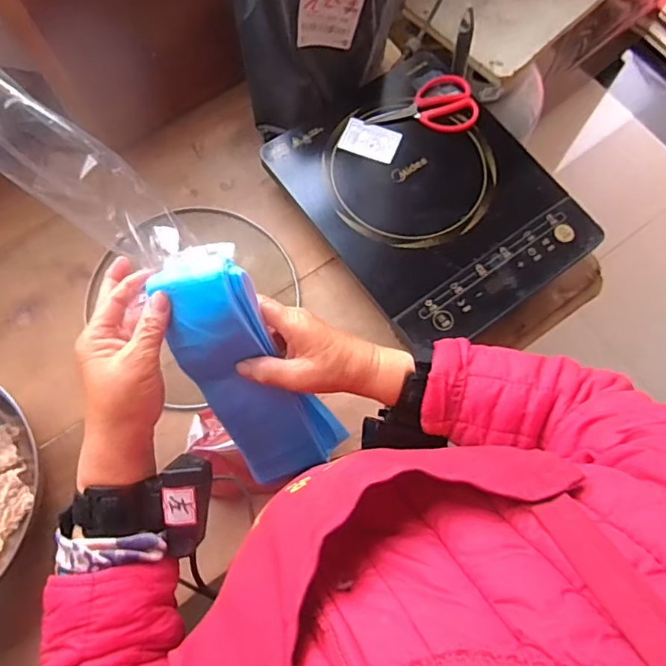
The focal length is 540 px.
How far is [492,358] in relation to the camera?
0.425 metres

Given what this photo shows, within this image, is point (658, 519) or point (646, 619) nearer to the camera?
point (646, 619)

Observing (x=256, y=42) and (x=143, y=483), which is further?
(x=256, y=42)

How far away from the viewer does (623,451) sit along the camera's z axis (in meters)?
0.302

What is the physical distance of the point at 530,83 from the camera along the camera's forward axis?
106.3 cm

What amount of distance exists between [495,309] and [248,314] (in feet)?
1.075

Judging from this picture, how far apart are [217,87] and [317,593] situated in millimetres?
709

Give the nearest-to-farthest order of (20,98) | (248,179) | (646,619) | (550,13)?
(646,619)
(20,98)
(248,179)
(550,13)

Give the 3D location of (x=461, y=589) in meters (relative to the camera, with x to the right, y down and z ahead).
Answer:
(0.053, 0.105, 0.220)

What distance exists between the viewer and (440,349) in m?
0.434

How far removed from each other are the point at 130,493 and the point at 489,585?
265mm

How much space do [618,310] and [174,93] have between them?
1277 millimetres

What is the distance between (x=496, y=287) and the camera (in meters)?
0.623

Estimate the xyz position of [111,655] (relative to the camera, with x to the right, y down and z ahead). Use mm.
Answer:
(-146, 213, 356)

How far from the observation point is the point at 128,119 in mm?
706

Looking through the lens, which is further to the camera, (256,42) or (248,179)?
(248,179)

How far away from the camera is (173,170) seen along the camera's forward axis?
2.390 ft

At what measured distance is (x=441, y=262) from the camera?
2.087 feet

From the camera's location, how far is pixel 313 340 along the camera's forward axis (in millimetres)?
419

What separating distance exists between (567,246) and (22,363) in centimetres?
66.7

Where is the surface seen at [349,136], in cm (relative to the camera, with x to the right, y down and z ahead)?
(2.1, -25.0, 68.4)

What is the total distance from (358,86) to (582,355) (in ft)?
3.627

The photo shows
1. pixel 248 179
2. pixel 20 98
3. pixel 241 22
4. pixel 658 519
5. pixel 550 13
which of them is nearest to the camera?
pixel 658 519
